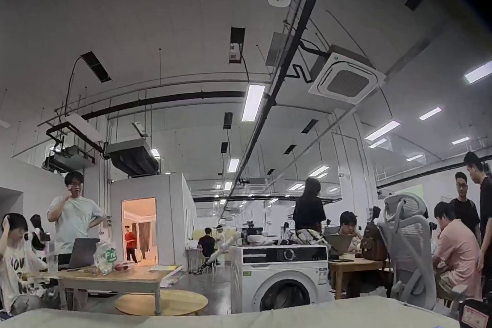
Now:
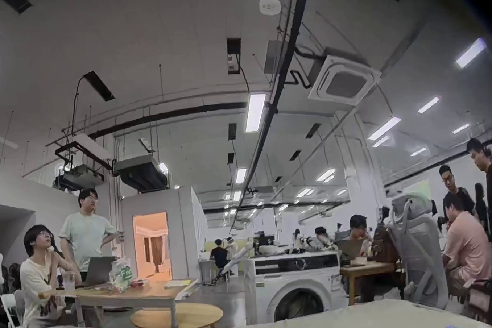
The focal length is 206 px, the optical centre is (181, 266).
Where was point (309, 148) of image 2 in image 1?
[304, 143]
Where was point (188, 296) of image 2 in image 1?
[173, 283]
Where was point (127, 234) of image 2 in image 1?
[115, 218]
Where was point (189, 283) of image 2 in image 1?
[175, 268]
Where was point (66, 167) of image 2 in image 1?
[57, 148]
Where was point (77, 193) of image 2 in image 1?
[65, 175]
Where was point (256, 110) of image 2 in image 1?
[254, 101]
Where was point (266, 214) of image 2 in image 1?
[256, 206]
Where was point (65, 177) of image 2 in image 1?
[55, 158]
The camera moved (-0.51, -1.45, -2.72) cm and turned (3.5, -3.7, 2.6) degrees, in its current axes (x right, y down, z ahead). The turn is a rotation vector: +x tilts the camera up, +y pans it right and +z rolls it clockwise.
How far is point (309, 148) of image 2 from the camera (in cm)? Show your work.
Same point in image 1: (304, 143)
Lens distortion: too large to triangulate
Depth by eye: about 647.1 cm
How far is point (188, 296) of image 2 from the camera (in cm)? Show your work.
Same point in image 1: (173, 283)
Lens distortion: small
Corrected for the turn = (173, 283) rotated by (-3.5, 3.7, -2.6) degrees = (187, 296)
Disparity in x = 187 - 188 = -1 px, too small to triangulate
Depth by eye: about 455.7 cm
